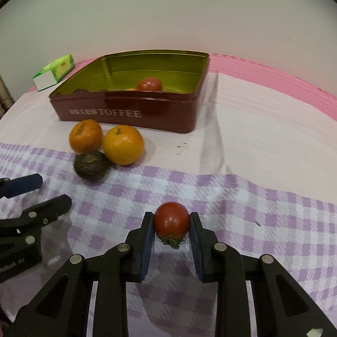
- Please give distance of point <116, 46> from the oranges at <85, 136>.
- 44.9 cm
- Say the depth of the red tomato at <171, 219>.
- 10.5 cm
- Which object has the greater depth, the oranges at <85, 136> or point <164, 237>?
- The oranges at <85, 136>
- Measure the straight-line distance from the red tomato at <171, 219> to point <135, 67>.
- 32.5 cm
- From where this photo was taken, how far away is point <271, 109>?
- 21.3 cm
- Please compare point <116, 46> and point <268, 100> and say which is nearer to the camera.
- Point <268, 100>
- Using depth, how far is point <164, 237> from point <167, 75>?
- 28.5 cm
